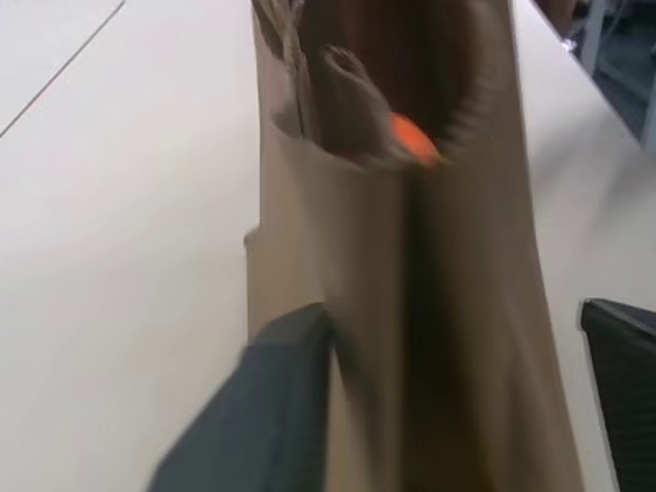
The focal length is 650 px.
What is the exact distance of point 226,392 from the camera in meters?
0.07

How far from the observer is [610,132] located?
409 millimetres

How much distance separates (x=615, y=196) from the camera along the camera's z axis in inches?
13.83

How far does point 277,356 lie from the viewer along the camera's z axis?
7.5 cm

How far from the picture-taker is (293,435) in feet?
0.22

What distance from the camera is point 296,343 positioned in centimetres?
7.7
